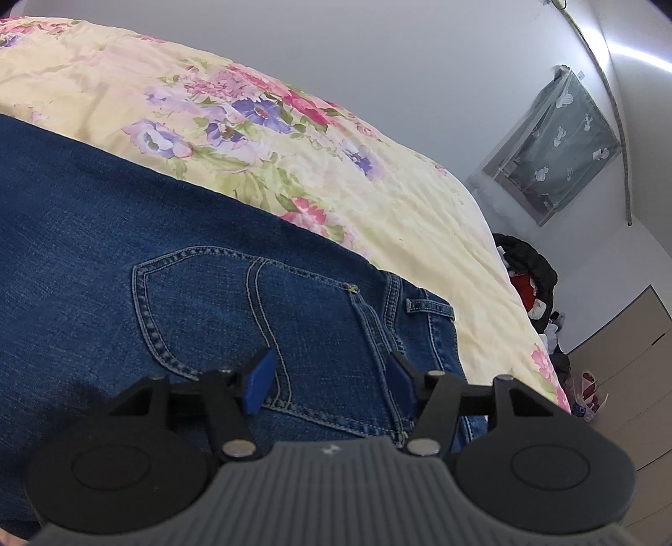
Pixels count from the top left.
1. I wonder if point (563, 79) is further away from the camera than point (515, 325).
Yes.
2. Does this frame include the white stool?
No.
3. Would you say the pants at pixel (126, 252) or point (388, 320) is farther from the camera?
I'd go with point (388, 320).
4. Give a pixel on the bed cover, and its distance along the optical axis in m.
(336, 168), 0.42 m
